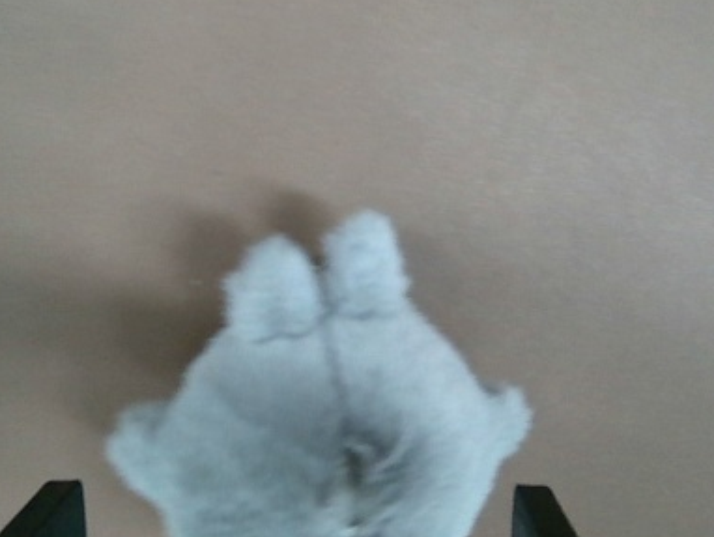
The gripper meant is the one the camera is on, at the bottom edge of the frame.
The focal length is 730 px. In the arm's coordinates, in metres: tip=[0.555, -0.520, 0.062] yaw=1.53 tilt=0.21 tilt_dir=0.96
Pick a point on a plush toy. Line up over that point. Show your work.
Plush toy: at (320, 463)
Where the gripper would land: (296, 513)
Error right in the image ≈ 0.007 m
Error up in the image ≈ 0.010 m
Image right, in the arm's axes = (cos(yaw), sin(yaw)) = (cos(1.53), sin(1.53)) = (0.041, 0.999)
Image up, in the arm's axes = (-sin(yaw), cos(yaw)) = (-0.999, 0.041)
Move = error right × image right + error up × image up = 0.007 × (0.041, 0.999) + 0.010 × (-0.999, 0.041) = (-0.010, 0.007) m
New position = tip + move = (0.555, -0.520) + (-0.010, 0.007) = (0.545, -0.513) m
Length of the move = √((-0.010)² + 0.007²) = 0.012 m
Lined up before the move (within 0.02 m)? 0.012 < 0.02, so yes
